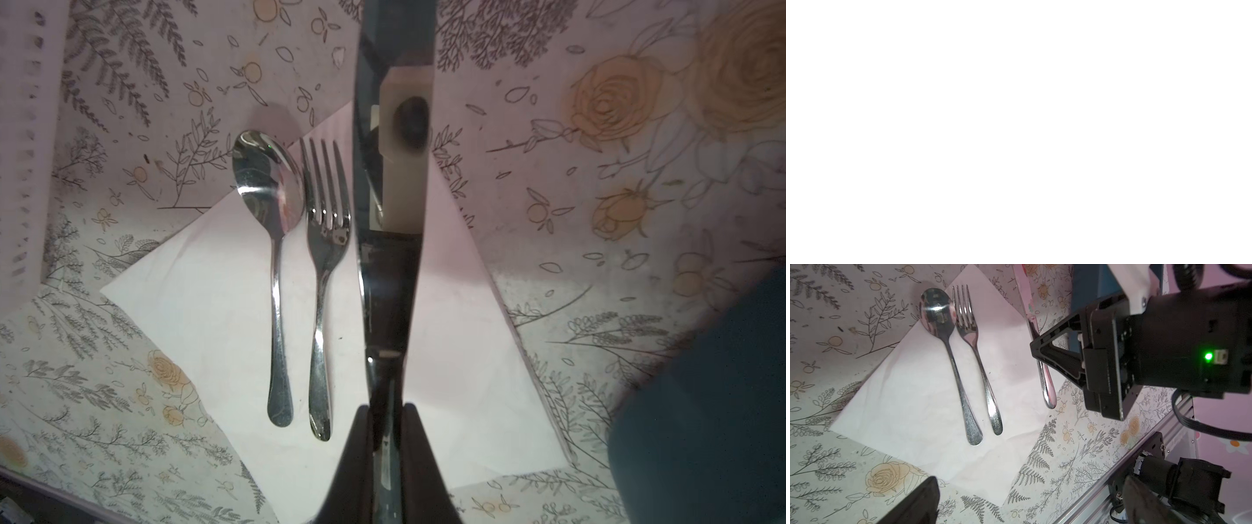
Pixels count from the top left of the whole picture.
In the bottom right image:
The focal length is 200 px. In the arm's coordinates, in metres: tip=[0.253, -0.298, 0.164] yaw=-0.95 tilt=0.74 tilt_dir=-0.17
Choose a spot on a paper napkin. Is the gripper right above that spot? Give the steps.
Paper napkin: at (904, 403)
Going straight down, the gripper lands at: (955, 426)
Offset right in the picture: about -0.048 m
Offset up in the picture: about 0.027 m
Picture right, in the arm's axes = (cos(yaw), sin(yaw)) = (cos(-0.95), sin(-0.95)) = (0.582, -0.813)
Picture up, in the arm's axes = (-sin(yaw), cos(yaw)) = (0.813, 0.582)
Move = offset right * picture right + offset up * picture up = -0.048 * (0.582, -0.813) + 0.027 * (0.813, 0.582) = (-0.006, 0.055) m
Goal = tip + move = (0.253, -0.298) + (-0.006, 0.055) = (0.247, -0.243) m
Distance to move = sqrt((-0.006)^2 + 0.055^2) = 0.055 m
Lined up (within 0.02 m)? 0.055 >= 0.02, so no
